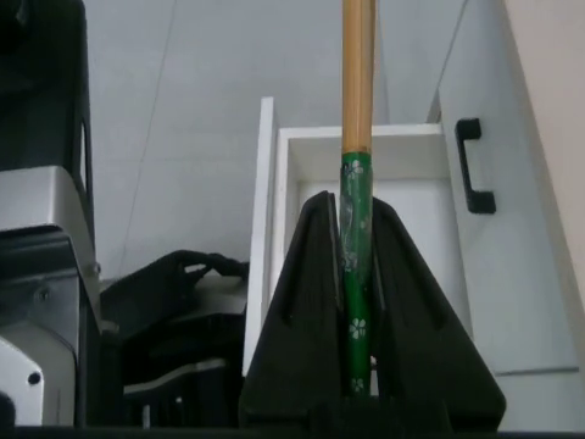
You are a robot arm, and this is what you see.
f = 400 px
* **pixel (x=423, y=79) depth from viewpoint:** 59 centimetres.
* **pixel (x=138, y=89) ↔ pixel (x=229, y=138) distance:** 42 centimetres.
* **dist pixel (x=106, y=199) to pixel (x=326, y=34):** 88 centimetres.
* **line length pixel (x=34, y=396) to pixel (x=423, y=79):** 58 centimetres.
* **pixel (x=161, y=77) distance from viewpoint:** 141 centimetres.
